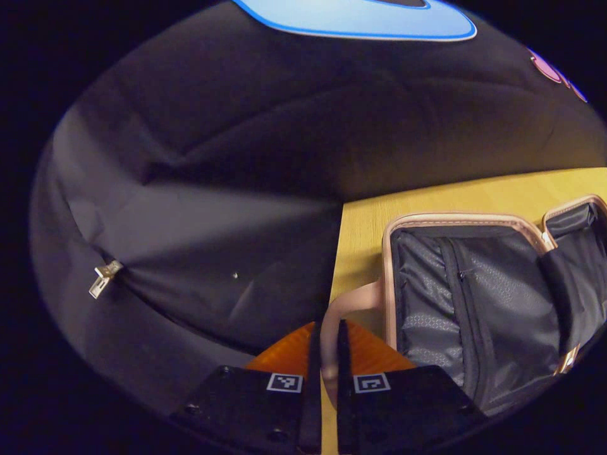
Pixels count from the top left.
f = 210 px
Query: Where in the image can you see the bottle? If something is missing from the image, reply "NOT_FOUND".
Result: NOT_FOUND
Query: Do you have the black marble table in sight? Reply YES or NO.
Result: NO
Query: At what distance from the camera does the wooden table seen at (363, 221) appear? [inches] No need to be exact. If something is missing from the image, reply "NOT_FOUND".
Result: 16 in
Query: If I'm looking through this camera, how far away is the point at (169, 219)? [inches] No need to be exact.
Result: 13 in
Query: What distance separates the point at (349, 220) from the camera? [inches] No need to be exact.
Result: 17 in
